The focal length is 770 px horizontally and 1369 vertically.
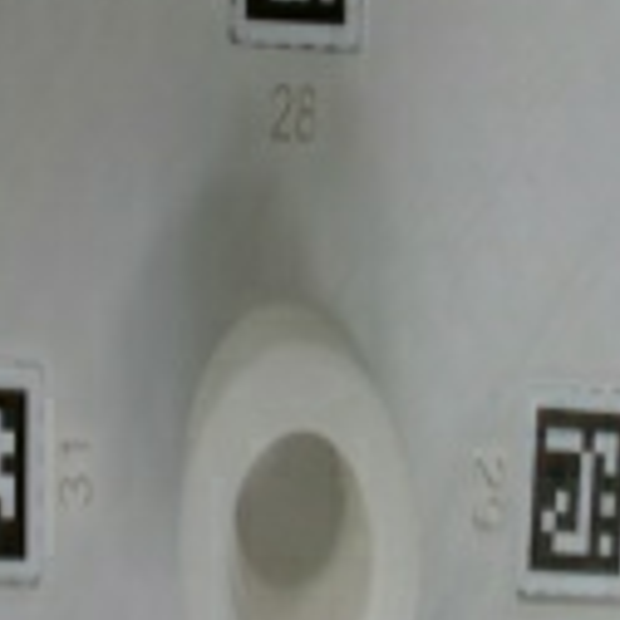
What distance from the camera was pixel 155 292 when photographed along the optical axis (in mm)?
154

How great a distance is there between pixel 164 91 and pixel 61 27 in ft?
0.068

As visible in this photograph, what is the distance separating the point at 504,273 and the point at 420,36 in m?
0.032

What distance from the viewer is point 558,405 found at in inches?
6.52

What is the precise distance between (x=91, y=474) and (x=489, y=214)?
3.39 inches

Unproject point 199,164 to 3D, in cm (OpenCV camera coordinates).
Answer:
(-2.2, -1.6, 15.3)

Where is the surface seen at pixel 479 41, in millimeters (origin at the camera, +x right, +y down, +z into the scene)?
(34, -30, 158)

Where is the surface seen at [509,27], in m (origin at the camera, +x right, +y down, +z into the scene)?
(0.039, -0.032, 0.158)

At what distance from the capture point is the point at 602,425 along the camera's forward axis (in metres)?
0.167

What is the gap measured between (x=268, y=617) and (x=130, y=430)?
0.115ft

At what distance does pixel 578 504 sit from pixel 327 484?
2.09 inches

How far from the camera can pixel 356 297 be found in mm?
159

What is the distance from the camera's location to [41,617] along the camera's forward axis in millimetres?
156

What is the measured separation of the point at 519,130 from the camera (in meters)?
0.160

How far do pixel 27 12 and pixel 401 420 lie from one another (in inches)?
3.43

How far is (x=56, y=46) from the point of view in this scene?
14.7cm

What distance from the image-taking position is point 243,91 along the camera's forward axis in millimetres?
153

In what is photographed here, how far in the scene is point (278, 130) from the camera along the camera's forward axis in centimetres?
15.4
